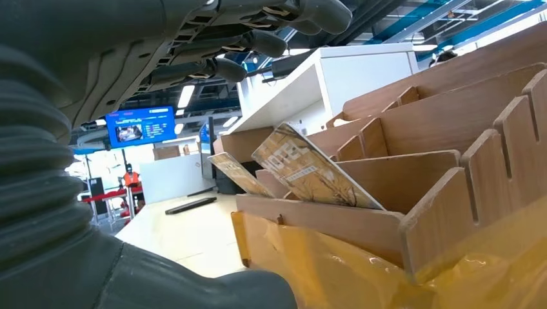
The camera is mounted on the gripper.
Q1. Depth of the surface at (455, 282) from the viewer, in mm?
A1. Its depth is about 78 mm.

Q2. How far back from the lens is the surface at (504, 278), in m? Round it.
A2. About 0.09 m from the camera.

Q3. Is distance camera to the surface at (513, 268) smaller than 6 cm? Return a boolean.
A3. False

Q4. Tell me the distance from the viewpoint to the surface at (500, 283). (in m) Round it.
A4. Maybe 0.09 m.

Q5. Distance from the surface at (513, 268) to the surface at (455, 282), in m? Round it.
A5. Approximately 0.03 m.

